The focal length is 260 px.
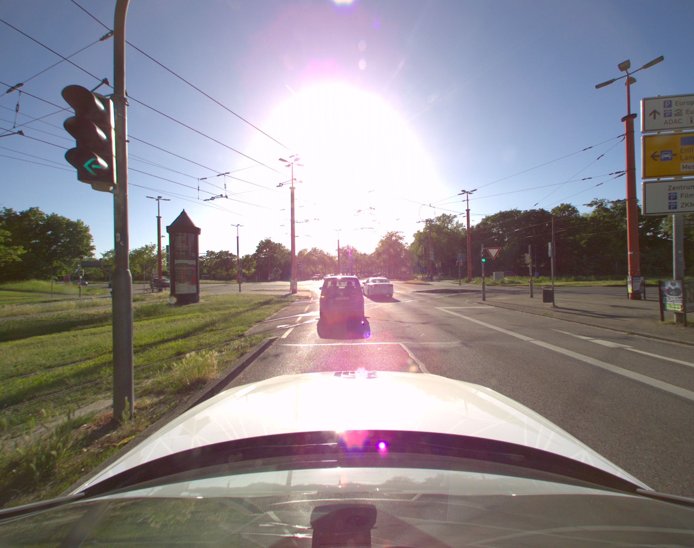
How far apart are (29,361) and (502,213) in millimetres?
63309

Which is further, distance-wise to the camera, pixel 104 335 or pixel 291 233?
pixel 291 233

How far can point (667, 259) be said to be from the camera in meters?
43.3

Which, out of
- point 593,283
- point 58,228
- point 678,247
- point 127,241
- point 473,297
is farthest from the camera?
point 58,228

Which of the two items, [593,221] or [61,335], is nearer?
[61,335]

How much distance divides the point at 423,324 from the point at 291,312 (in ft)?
20.1

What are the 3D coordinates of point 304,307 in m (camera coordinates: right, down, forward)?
(-2.56, 1.83, 13.98)

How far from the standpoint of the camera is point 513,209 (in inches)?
2218

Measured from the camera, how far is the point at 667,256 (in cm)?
4323

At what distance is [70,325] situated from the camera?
27.3ft

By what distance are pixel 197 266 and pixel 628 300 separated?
80.0ft

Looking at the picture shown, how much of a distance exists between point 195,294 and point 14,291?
3634cm

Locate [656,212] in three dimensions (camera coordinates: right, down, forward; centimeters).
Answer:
(854, -164, 727)

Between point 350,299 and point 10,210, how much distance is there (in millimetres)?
62242

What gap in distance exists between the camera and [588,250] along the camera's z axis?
48.5 m

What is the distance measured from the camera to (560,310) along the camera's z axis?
10766mm

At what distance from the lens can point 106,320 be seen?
30.3 ft

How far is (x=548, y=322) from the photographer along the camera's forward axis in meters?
8.51

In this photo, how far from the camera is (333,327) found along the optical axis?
26.6ft

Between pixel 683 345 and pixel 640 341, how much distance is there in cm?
65

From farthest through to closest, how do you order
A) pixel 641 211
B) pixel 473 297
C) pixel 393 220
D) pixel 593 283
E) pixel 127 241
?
pixel 593 283
pixel 393 220
pixel 473 297
pixel 641 211
pixel 127 241

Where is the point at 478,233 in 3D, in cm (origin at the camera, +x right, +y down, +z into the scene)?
(2688, -819, 5515)

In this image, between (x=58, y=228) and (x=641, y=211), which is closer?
(x=641, y=211)
